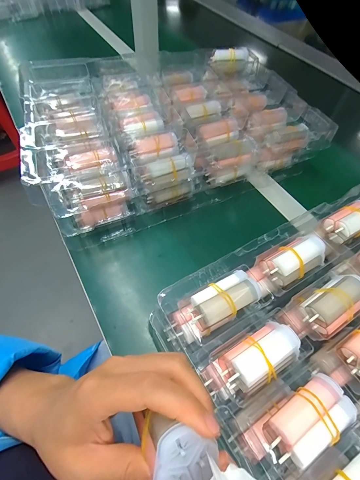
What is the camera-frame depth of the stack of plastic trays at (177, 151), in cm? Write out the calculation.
Edges: (19, 152), (336, 126)
Real size across the line of sight ≈ 50.1 cm
Size in the image = √((336 - 19)² + (152 - 126)²) = 318 px
Focal length ≈ 250 px
Distance = focal length · real size / size in the image = 250 · 50.1 / 318 = 39.4 cm
